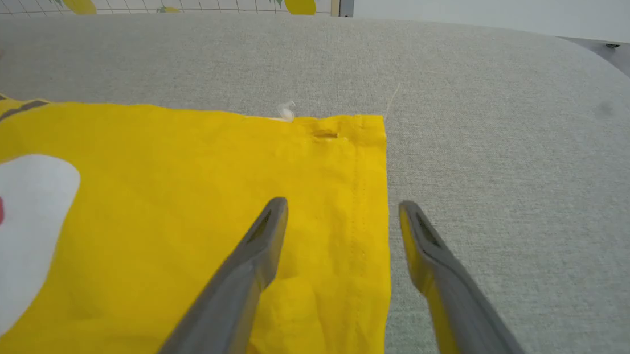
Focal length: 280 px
(1) How far does point (570, 260) lie from the point of view of this shot, in m?
Solution: Approximately 0.121 meters.
(2) Taking depth into account, what's the distance between point (341, 337) and point (217, 6), in m?
Solution: Approximately 0.875 meters.
(3) Please report the distance between the lens and point (341, 337). Give it in m.
Solution: Approximately 0.099 meters.
(4) closer to camera: point (159, 271) or point (602, 201)?
Solution: Point (159, 271).
